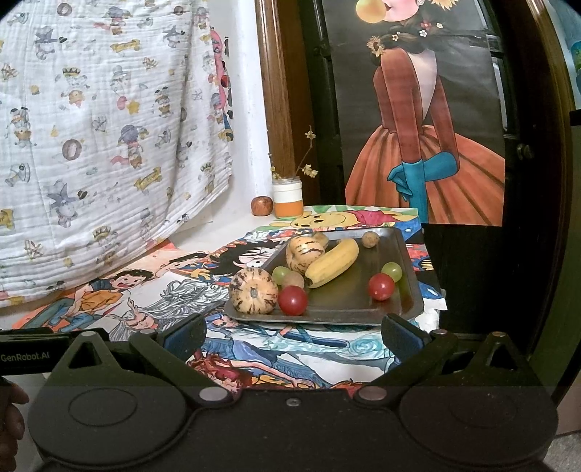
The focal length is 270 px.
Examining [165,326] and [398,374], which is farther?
[165,326]

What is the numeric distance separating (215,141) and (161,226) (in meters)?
0.263

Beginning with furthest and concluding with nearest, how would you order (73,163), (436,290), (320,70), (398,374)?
1. (320,70)
2. (73,163)
3. (436,290)
4. (398,374)

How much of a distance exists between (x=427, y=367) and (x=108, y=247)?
0.469 m

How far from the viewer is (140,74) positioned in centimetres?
37.9

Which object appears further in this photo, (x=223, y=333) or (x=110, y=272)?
(x=110, y=272)

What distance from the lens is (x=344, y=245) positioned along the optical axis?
1.187ft

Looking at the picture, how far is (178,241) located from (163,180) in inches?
5.85

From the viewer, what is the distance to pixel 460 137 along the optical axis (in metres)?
0.717

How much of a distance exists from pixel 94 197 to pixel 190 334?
1.257ft

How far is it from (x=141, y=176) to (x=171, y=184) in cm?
8.2

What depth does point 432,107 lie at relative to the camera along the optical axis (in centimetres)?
72.1

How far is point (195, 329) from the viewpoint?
0.113 meters

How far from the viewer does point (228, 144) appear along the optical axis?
704 mm

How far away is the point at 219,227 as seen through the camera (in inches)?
27.17

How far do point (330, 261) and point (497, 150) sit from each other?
0.800 meters

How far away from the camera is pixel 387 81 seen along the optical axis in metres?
0.749

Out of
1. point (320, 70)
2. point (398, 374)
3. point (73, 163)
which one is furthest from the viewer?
point (320, 70)

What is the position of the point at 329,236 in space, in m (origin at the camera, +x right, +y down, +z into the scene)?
(0.065, -0.026, 0.498)

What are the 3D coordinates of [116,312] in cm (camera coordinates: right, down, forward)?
(-22.2, 7.8, 28.3)

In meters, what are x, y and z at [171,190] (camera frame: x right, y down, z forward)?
(-0.253, -0.125, 0.512)

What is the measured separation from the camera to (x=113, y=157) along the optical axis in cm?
36.7

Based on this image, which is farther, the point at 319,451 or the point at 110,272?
the point at 110,272
